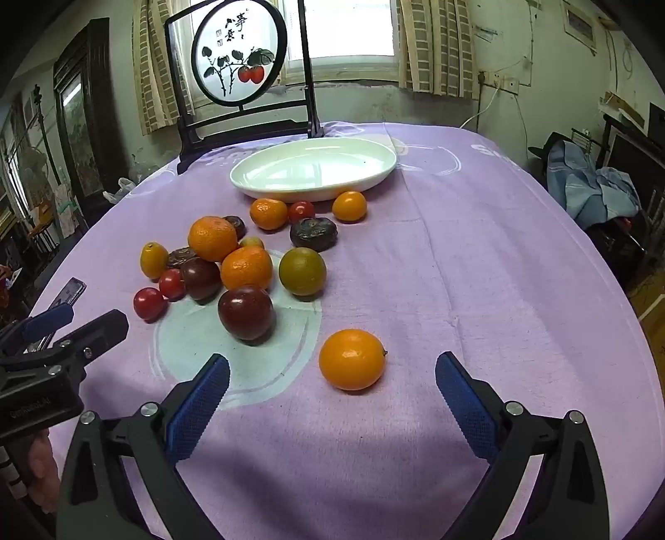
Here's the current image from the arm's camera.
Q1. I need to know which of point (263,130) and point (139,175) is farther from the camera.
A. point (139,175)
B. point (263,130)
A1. A

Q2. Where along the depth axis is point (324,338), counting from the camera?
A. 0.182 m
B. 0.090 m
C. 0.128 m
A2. A

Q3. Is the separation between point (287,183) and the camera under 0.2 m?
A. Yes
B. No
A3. B

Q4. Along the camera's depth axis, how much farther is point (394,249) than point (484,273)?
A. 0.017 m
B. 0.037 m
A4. B

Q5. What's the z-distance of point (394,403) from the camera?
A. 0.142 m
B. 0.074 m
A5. A

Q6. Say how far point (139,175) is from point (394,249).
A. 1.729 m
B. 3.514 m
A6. A

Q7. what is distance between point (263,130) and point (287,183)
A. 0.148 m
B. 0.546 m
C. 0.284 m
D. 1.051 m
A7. C

